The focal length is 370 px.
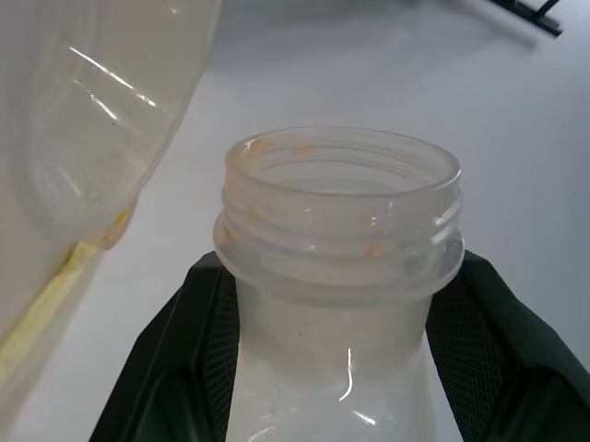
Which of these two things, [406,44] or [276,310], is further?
[406,44]

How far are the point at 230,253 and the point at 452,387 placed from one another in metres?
0.053

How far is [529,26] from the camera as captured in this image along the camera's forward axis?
2.679ft

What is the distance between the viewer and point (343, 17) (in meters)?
0.836

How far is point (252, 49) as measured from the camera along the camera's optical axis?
92.8cm

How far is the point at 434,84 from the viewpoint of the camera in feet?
2.577

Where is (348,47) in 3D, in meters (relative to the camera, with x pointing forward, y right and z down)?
(0.835, 0.135, -0.402)

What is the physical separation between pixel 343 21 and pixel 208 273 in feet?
2.982

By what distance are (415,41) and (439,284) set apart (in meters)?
0.881

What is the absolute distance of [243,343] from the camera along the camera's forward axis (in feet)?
0.285

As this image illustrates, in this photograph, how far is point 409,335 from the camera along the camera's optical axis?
81 millimetres

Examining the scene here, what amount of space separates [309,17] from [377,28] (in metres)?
0.173

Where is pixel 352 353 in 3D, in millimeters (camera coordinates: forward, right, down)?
(82, 14, 30)

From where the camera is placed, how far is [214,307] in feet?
0.217

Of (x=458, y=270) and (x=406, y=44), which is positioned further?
(x=406, y=44)

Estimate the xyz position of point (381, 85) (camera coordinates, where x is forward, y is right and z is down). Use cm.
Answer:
(80.6, 20.2, -30.3)

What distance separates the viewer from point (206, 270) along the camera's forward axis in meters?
0.073

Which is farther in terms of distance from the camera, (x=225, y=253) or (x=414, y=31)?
(x=414, y=31)

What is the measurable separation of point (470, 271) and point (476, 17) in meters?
0.966

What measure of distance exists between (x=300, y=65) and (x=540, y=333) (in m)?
0.899

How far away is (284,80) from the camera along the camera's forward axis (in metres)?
0.883
